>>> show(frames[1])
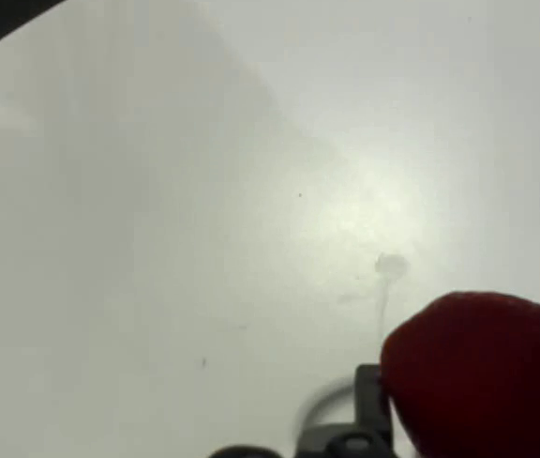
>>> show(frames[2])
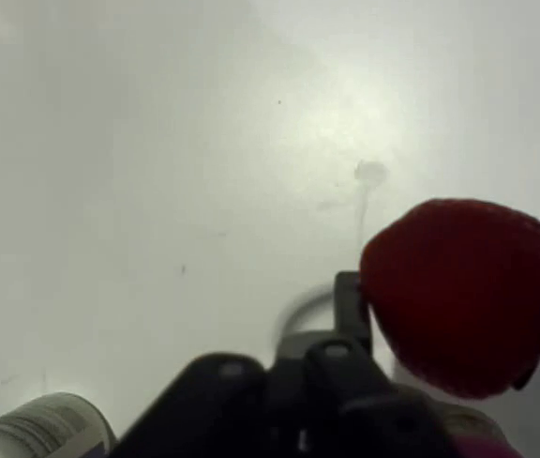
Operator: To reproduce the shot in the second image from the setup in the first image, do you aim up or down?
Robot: down
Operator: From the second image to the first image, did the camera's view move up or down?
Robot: up
